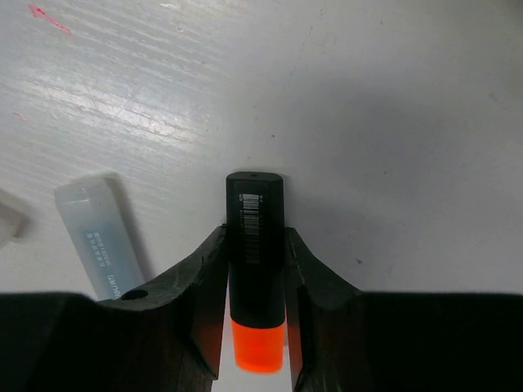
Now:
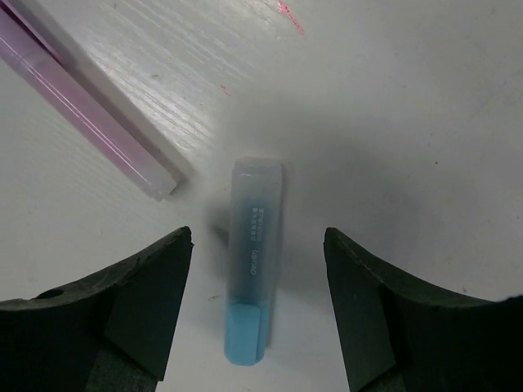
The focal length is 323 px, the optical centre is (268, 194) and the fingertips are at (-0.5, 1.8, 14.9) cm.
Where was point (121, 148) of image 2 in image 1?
out of view
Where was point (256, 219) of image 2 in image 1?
[95, 244]
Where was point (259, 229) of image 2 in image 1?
[104, 254]
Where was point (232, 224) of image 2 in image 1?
[81, 254]
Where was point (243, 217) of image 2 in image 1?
[86, 245]
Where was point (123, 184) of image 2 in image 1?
out of view
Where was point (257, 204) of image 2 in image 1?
[92, 229]
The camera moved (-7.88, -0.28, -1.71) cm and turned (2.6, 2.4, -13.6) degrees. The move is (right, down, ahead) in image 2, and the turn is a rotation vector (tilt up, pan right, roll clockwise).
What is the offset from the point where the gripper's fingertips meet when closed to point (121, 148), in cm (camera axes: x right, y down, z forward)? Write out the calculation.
Match in image 1: out of view, so can't triangulate
Depth ~ 14.9 cm
Right of the camera = (x - centre x) * depth / focal length = (121 - 268) * 14.9 / 323 = -6.8 cm
Down from the camera = (y - centre y) * depth / focal length = (148 - 194) * 14.9 / 323 = -2.1 cm
From the fingertips = (right, down, depth) - fingertips = (-6.8, -2.1, 14.9) - (-0.5, 1.8, 14.9) = (-6.3, -3.9, 0.0) cm
Between the fingers? no
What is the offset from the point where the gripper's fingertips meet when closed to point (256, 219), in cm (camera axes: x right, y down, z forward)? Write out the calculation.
Match in image 1: (95, 244)
Lens distortion: small
Without the rotation = (95, 244) rotated by (-2.6, -2.4, 13.6) degrees = (67, 215)
Parallax in x = 67 - 256 = -189 px
Pixels from centre = 67 - 268 = -201 px
Depth = (focal length * move right - pixels from centre * move ahead) / parallax = (323 * (-7.88) - (-201) * (-1.71)) / (-189) = (-2545.24 - 343.71) / (-189) = -2888.95 / (-189) = 15.3 cm
Right of the camera = (x - centre x) * depth / focal length = (256 - 268) * 15.3 / 323 = -0.6 cm
Down from the camera = (y - centre y) * depth / focal length = (219 - 194) * 15.3 / 323 = 1.2 cm
From the fingertips = (right, down, depth) - fingertips = (-0.6, 1.2, 15.3) - (-0.5, 1.8, 14.9) = (-0.1, -0.6, 0.4) cm
Between the fingers? maybe
